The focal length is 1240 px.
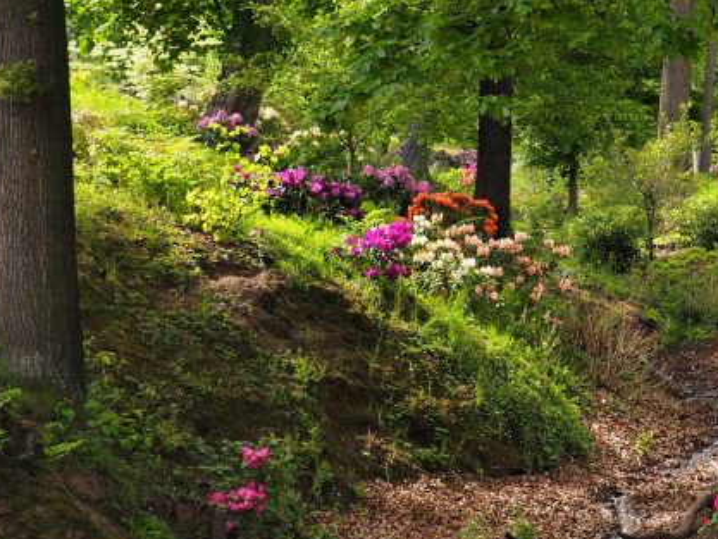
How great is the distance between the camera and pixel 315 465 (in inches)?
294

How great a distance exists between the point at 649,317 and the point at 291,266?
5.91 m

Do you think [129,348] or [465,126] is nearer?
[129,348]

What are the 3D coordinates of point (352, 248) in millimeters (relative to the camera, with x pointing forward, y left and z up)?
(9568, 42, 164)

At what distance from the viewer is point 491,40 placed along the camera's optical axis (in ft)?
19.9

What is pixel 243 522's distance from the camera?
21.3 ft

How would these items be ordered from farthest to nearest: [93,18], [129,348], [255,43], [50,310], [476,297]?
[93,18], [255,43], [476,297], [129,348], [50,310]

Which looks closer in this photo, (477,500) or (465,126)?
(477,500)

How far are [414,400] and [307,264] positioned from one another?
135cm

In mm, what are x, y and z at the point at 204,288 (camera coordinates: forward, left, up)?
(8391, 986, -106)

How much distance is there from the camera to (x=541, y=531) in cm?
782

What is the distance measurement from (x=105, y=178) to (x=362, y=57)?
3.52 meters

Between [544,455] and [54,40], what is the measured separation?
4583mm

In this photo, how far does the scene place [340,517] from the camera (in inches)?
287

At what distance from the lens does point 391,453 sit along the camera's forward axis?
26.2 feet

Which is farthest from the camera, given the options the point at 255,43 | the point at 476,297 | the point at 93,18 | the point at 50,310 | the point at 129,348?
the point at 93,18

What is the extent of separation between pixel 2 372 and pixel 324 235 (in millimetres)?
4292

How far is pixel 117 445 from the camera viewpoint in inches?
253

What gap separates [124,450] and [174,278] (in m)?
2.09

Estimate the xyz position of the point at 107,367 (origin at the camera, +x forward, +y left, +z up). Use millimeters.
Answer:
(7083, 1326, -508)

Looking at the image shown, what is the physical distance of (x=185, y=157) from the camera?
9223 millimetres

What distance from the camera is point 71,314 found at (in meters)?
6.26

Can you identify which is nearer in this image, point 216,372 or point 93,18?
point 216,372
